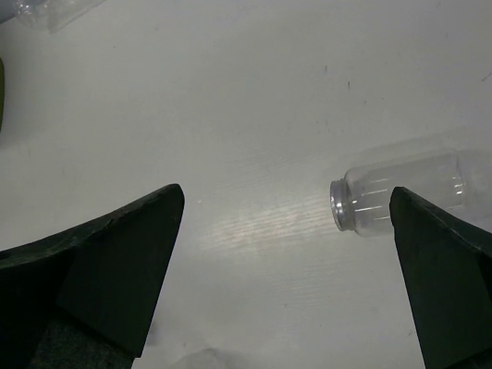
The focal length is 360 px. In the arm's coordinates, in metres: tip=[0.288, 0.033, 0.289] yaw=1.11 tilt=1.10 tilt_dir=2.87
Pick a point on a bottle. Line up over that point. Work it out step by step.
Bottle: at (359, 196)
Spot straight below the gripper: (379, 211)
Gap right in the image ≈ -0.021 m
Gap up in the image ≈ 0.016 m
Image right, in the arm's axes = (cos(yaw), sin(yaw)) = (cos(1.11), sin(1.11)) = (0.445, 0.896)
Image up, in the arm's axes = (-sin(yaw), cos(yaw)) = (-0.896, 0.445)
Move = gap right * image right + gap up * image up = -0.021 * (0.445, 0.896) + 0.016 * (-0.896, 0.445) = (-0.024, -0.012) m
Target = tip + move = (0.288, 0.033) + (-0.024, -0.012) = (0.264, 0.021) m
Distance to move = sqrt((-0.024)^2 + (-0.012)^2) = 0.027 m
Lined up to begin with (within 0.02 m)? 0.027 >= 0.02, so no
